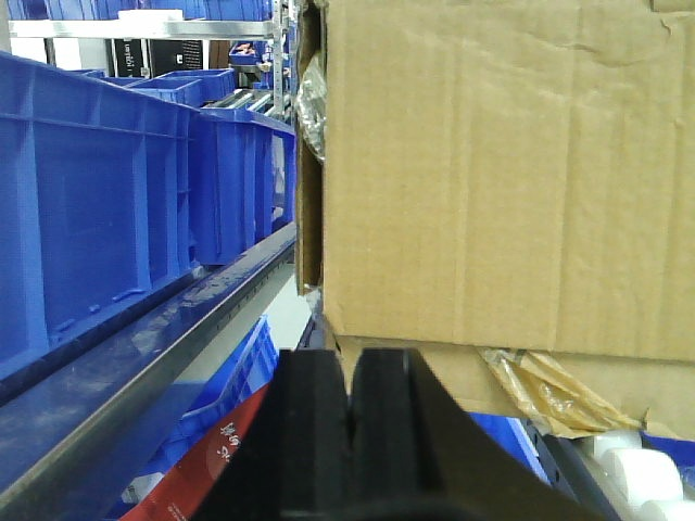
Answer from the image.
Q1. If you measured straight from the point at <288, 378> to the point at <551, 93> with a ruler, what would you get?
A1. 0.191 m.

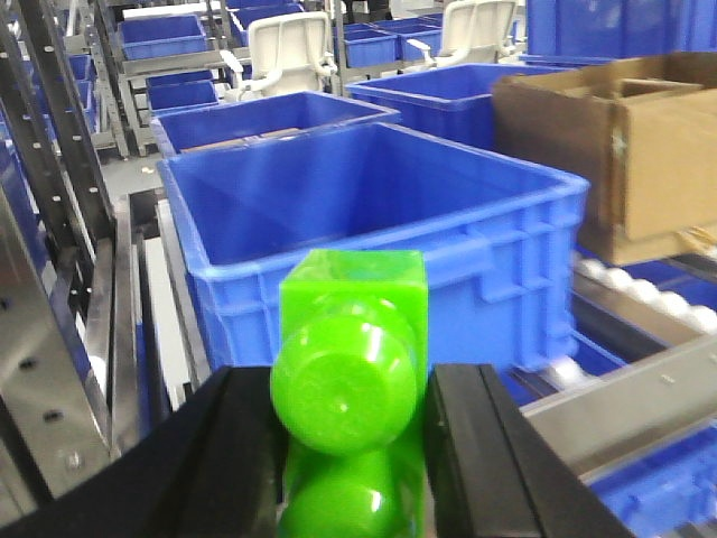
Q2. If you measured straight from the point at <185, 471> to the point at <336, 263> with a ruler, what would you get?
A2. 0.052 m.

